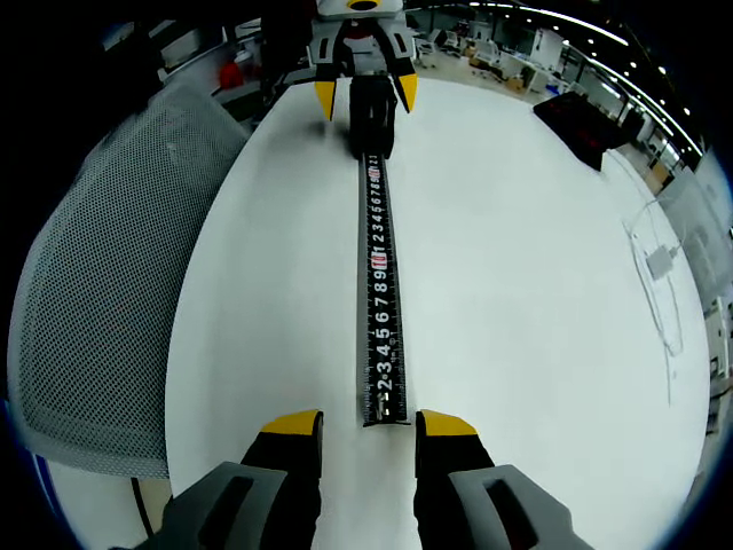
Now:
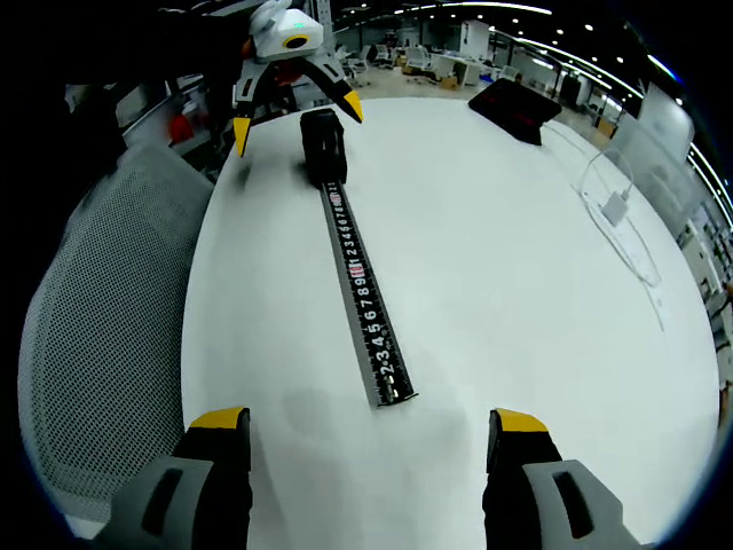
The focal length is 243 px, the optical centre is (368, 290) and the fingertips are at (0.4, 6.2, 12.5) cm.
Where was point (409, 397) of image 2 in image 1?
[400, 422]
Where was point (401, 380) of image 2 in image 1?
[396, 401]
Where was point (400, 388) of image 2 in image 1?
[393, 408]
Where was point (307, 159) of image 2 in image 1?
[351, 126]
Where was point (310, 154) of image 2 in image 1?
[356, 121]
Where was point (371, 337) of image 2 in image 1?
[377, 343]
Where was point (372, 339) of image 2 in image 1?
[377, 346]
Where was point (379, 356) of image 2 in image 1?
[380, 368]
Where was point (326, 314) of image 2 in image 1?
[335, 303]
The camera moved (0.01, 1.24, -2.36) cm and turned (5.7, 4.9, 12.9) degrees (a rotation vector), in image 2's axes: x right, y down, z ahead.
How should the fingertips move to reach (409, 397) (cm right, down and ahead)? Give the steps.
Same point in image 1: (400, 422)
Lens distortion: too large to triangulate
Depth by eye ≈ 14.0 cm
Right of the camera ≈ 2.5 cm
Down from the camera ≈ 6.6 cm
From the fingertips = (right, down, depth) − fingertips = (2.5, 6.6, 14.0) − (0.4, 6.2, 12.5) = (2.1, 0.4, 1.5) cm
Between the fingers? maybe
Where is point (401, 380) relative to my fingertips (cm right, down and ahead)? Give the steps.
Same point in image 1: (396, 401)
Lens distortion: small
Without the rotation = (396, 401) rotated by (-5.7, -4.9, -12.9) degrees = (404, 423)
Parallax in y = 423 − 380 = 43 px
Pixels from centre = 423 − 290 = 133 px
Depth = (focal length × move down − pixels from centre × move ahead) ÷ parallax = (243 × 1.24 − 133 × (-2.36)) ÷ 43 = (301.32 − (-313.88)) ÷ 43 = 615.2 ÷ 43 = 14.3 cm
Right of the camera ≈ 2.0 cm
Down from the camera ≈ 5.6 cm
From the fingertips = (right, down, depth) − fingertips = (2.0, 5.6, 14.3) − (0.4, 6.2, 12.5) = (1.6, -0.6, 1.8) cm
Between the fingers? no
